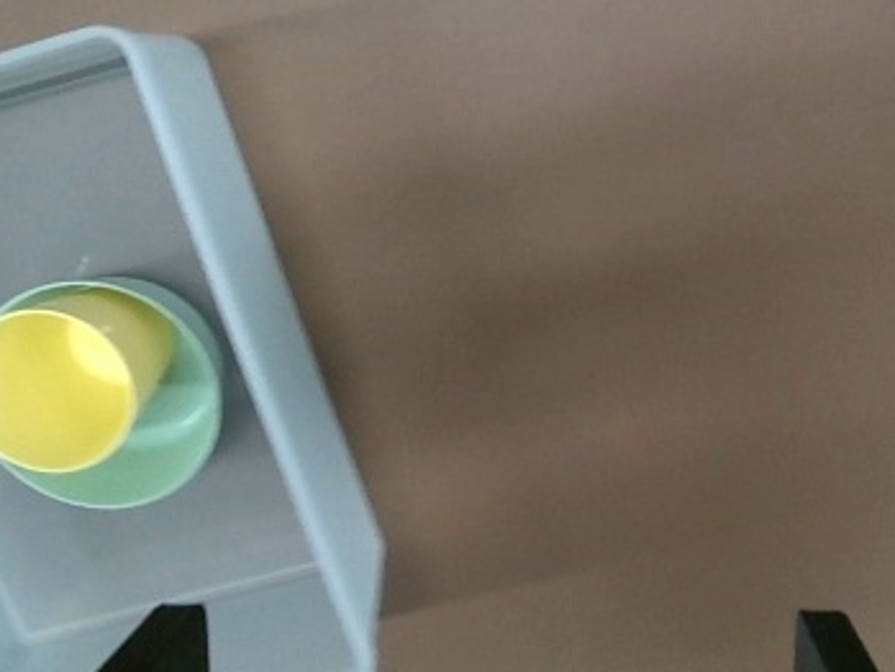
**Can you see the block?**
No.

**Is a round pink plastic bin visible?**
No.

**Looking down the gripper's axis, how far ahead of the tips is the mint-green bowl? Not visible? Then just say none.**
About 31.9cm.

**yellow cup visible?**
Yes.

